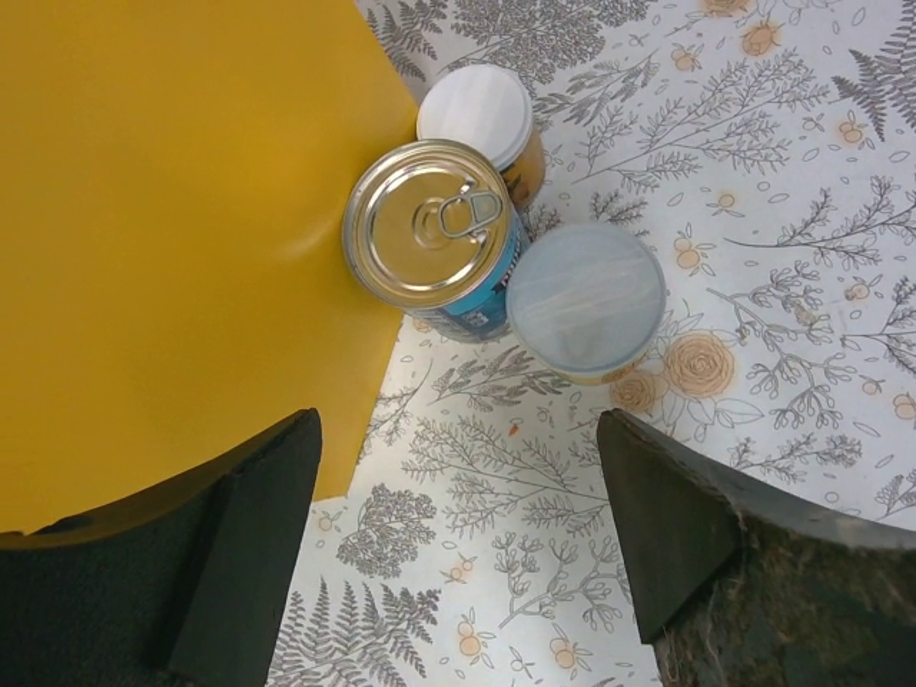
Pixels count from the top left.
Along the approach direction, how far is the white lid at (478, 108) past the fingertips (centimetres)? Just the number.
22.0

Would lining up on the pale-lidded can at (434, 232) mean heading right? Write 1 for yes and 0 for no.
0

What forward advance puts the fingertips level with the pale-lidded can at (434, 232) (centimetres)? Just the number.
13.6

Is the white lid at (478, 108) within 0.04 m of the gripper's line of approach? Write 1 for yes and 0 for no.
1

